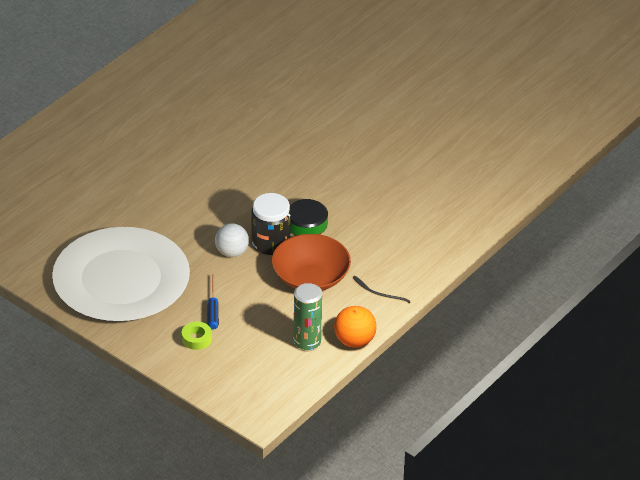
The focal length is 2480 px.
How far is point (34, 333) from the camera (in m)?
5.950
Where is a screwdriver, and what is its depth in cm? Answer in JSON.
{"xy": [213, 309], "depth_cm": 477.8}
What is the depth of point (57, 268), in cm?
486.4
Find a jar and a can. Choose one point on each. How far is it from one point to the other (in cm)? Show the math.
Jar: pixel (270, 222), depth ≈ 486.0 cm
Can: pixel (308, 217), depth ≈ 495.3 cm
Offset across the image ≈ 7.5 cm
Depth offset = 495.3 - 486.0 = 9.3 cm
Straight-line distance = sqrt(offset across the image^2 + depth offset^2) = sqrt(7.5^2 + 9.3^2) = 11.9 cm
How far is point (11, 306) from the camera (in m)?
6.016
